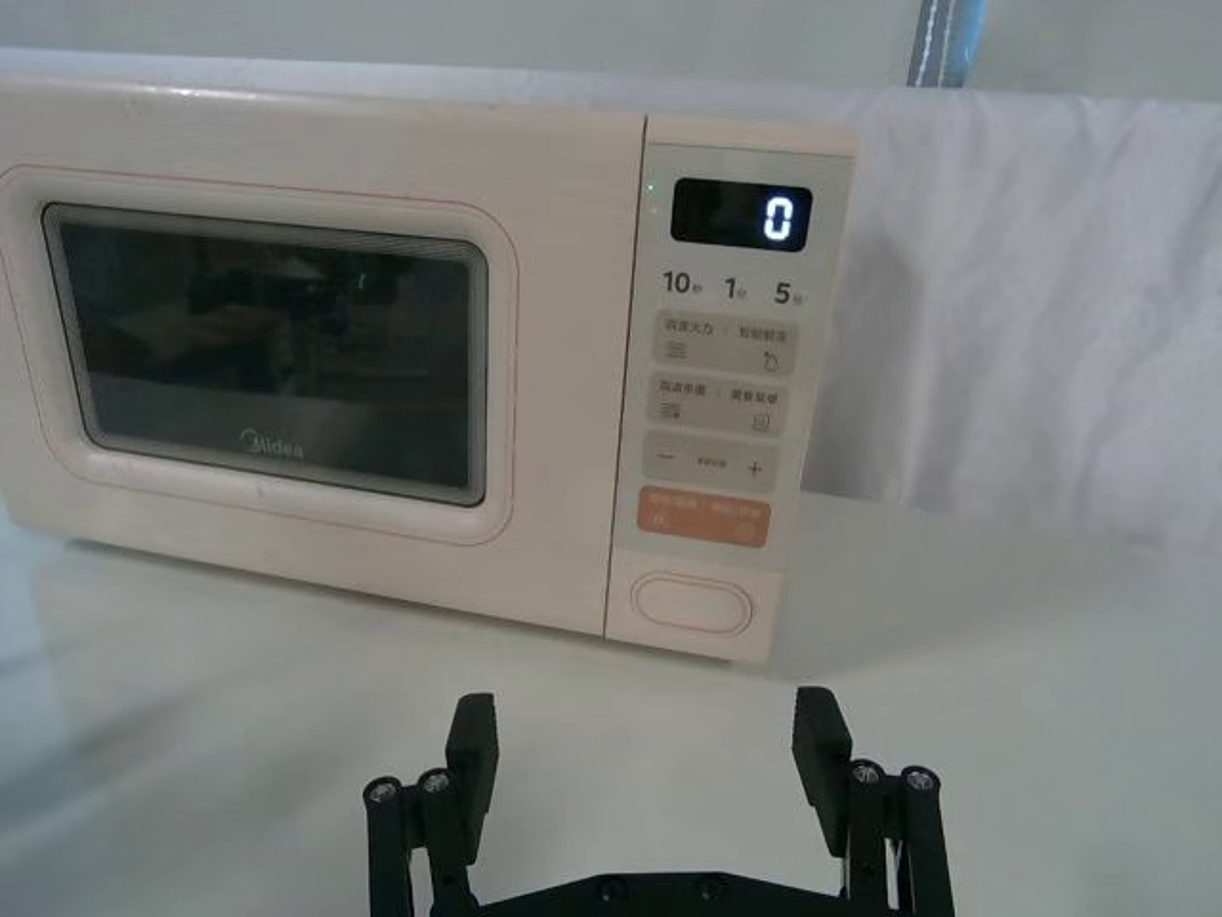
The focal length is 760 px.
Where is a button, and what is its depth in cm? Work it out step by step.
Position in the image: (676, 600)
Endpoints: (633, 593), (752, 614)
Apparent size = √((752 − 633)² + (614 − 593)²) = 121 px
Real size ≈ 5.7 cm
Depth = focal length × real size / apparent size = 760 × 5.7 / 121 = 35.8 cm
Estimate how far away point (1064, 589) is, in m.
0.481
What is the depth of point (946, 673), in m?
0.393
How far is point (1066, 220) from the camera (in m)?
0.558
